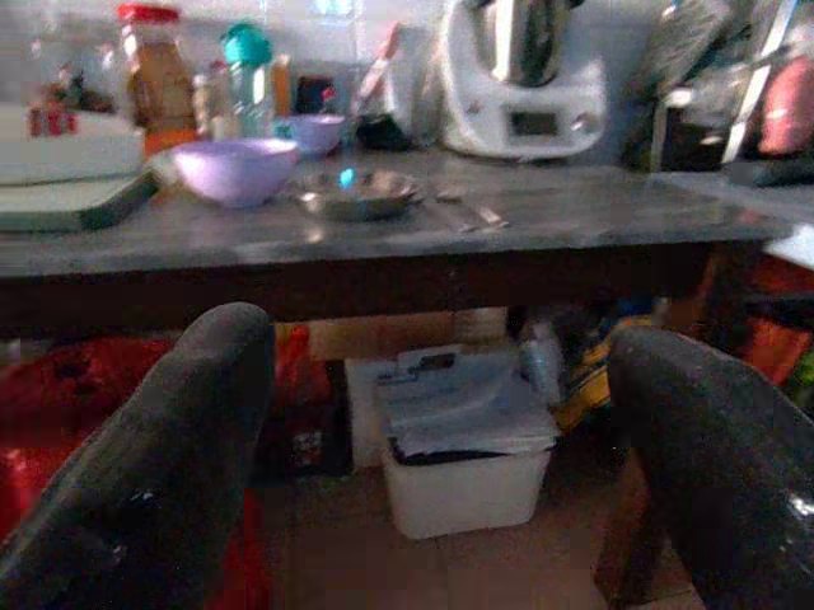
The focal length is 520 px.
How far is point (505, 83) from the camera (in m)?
0.93
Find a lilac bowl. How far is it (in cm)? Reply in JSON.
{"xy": [233, 172], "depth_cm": 57.9}
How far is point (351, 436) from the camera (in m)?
1.16
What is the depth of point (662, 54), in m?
1.05
